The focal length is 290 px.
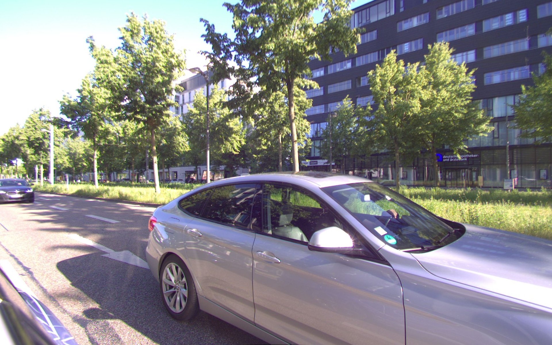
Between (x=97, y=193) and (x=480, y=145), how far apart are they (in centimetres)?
4192

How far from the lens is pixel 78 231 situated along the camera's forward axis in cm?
821

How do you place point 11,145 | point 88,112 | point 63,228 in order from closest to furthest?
1. point 63,228
2. point 88,112
3. point 11,145

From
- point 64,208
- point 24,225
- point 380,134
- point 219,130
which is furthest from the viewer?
point 219,130

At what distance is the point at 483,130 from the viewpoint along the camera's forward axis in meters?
27.5

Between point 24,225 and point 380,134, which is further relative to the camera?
point 380,134

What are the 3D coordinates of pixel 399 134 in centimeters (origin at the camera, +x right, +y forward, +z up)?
(806, 1816, 227)

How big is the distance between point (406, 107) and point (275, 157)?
20899mm

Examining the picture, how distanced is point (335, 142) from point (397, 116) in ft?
45.8

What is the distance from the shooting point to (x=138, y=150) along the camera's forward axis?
43244 mm

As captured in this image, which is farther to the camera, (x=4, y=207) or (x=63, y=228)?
(x=4, y=207)

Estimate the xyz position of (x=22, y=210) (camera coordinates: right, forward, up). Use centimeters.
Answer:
(-1220, 1406, -186)

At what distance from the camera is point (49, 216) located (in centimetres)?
1151

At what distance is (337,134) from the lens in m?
31.6

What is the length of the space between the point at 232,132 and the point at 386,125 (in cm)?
1668

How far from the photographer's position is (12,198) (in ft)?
58.4

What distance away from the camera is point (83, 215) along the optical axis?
1164cm

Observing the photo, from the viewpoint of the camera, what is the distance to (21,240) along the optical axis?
7.05 meters

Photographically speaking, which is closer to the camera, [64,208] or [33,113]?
[64,208]

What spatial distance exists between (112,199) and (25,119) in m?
38.0

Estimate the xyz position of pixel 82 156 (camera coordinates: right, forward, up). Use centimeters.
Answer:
(-4350, 6574, 328)

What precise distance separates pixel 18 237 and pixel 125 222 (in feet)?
9.17

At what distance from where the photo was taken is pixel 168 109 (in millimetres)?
15840
